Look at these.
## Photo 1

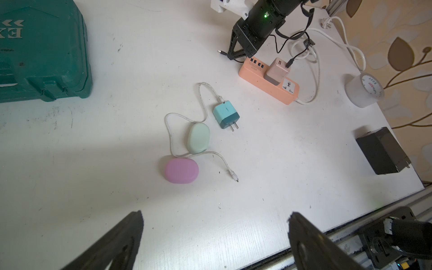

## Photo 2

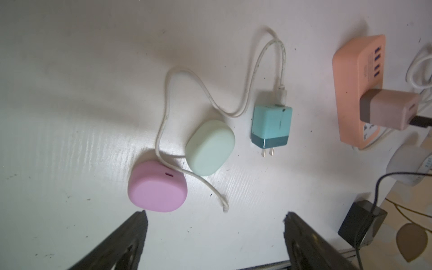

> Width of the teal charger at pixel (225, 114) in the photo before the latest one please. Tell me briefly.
Around 4.5 cm, I'd say.
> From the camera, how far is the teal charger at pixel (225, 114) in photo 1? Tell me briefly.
31.0 cm.
